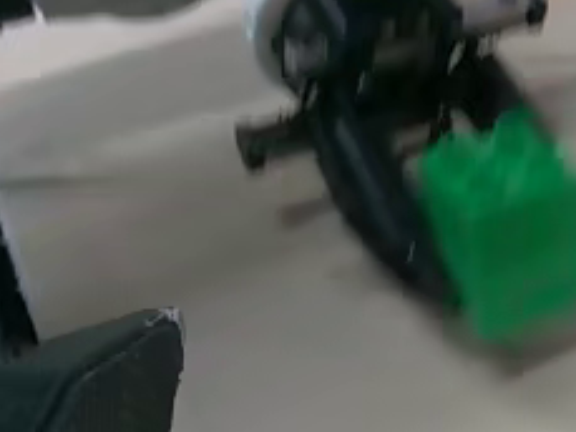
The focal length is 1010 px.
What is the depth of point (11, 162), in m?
0.358
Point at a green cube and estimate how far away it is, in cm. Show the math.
Position in the image: (501, 194)
Opposite edges: (483, 133), (550, 323)
Size in pixels = sqrt((550 - 483)^2 + (323 - 133)^2) = 201 px
True size ≈ 4.9 cm
Depth = focal length * true size / size in pixels = 1010 * 4.9 / 201 = 24.6 cm
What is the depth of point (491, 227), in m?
0.226
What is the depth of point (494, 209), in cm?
22.3
